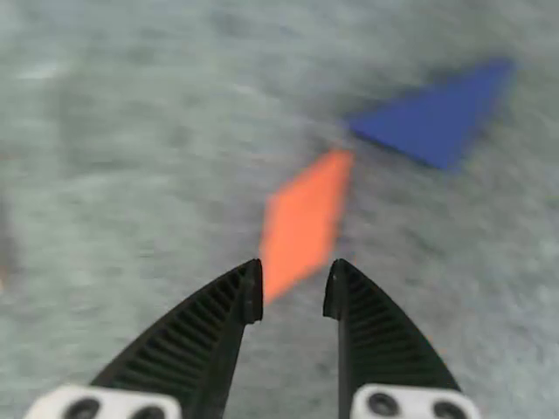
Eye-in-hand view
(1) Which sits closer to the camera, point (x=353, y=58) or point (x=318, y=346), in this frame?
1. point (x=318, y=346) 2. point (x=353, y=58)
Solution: 2. point (x=353, y=58)
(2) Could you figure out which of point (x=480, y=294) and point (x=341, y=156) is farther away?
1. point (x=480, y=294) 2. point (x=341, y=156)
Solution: 1. point (x=480, y=294)
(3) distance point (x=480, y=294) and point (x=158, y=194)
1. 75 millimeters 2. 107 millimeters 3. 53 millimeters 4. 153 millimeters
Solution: 4. 153 millimeters
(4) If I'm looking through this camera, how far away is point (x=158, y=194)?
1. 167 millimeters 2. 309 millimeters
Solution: 1. 167 millimeters
